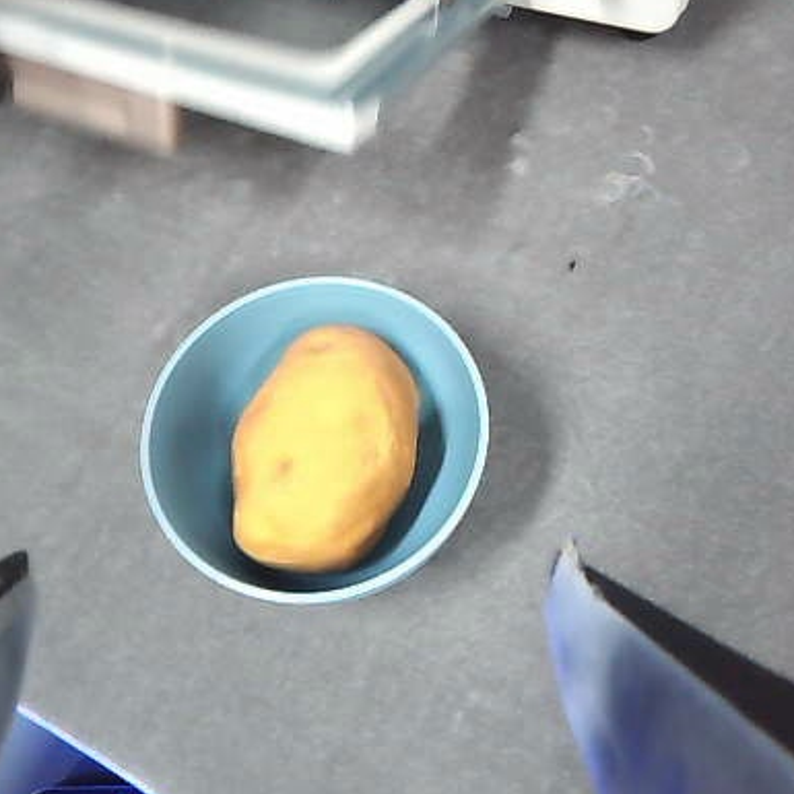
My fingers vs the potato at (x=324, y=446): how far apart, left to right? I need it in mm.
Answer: right: 11 millimeters
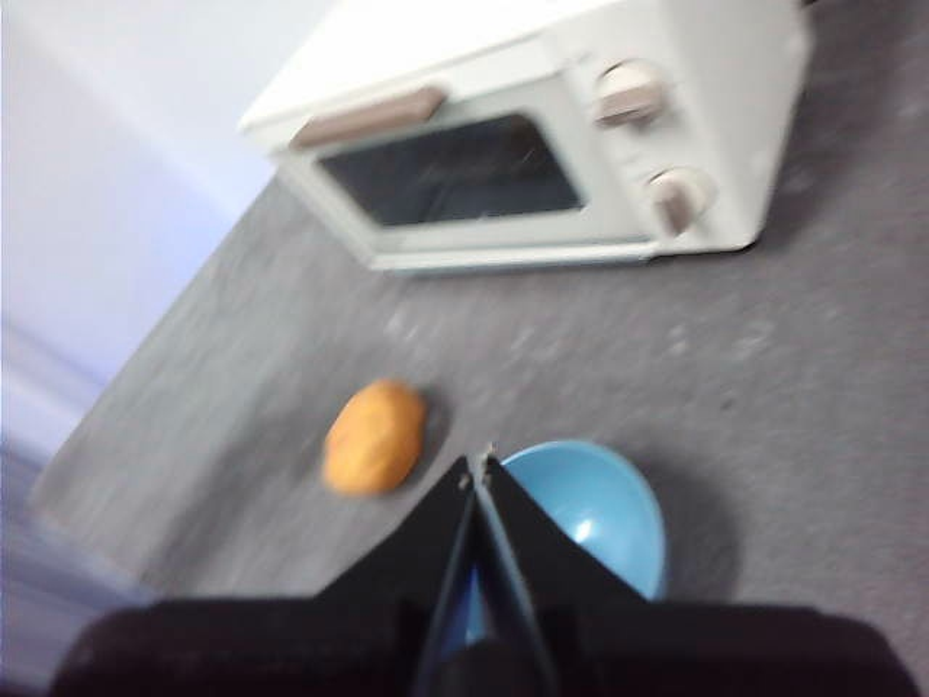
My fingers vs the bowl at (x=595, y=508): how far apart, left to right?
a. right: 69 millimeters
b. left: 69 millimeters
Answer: a.
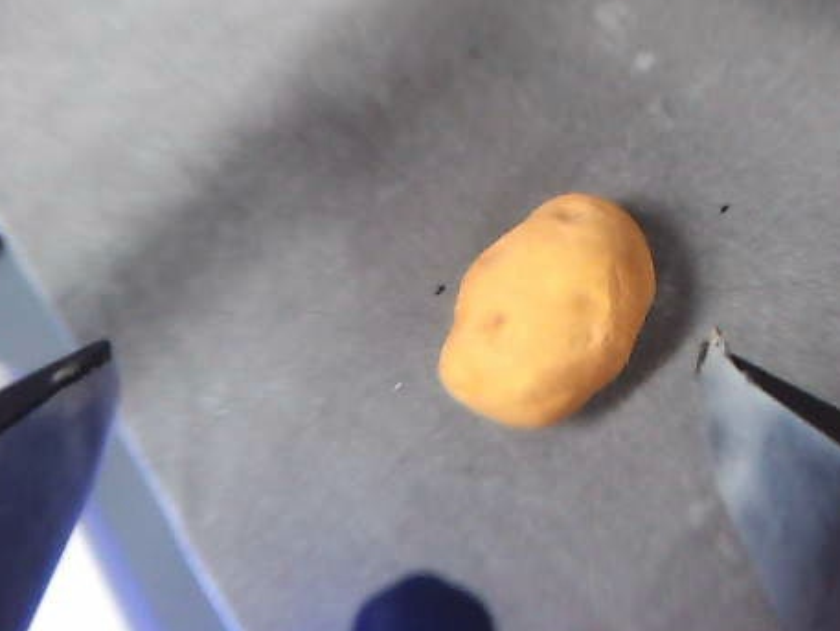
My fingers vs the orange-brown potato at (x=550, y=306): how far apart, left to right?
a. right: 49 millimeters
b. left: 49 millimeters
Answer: a.
